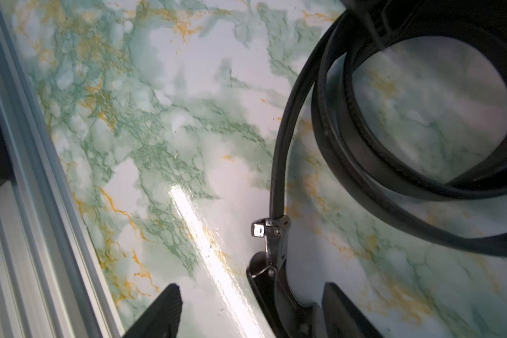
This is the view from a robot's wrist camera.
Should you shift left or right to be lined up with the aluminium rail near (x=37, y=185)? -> The aluminium rail near (x=37, y=185)? left.
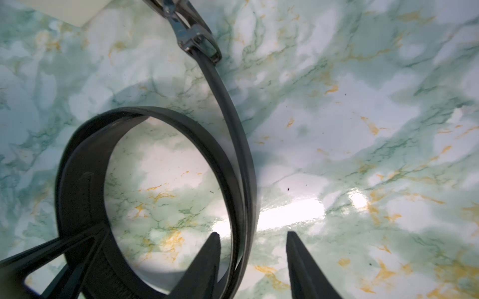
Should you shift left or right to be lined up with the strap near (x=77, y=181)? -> The strap near (x=77, y=181)? left.
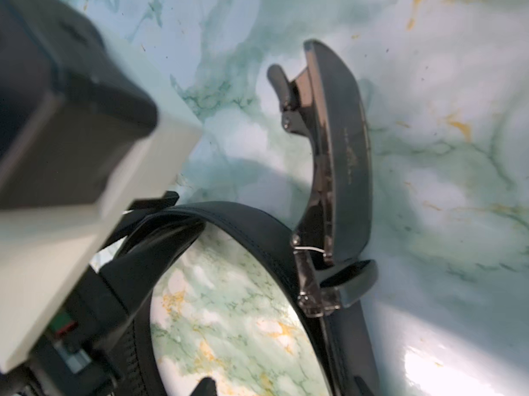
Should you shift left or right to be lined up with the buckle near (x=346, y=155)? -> The buckle near (x=346, y=155)? right.
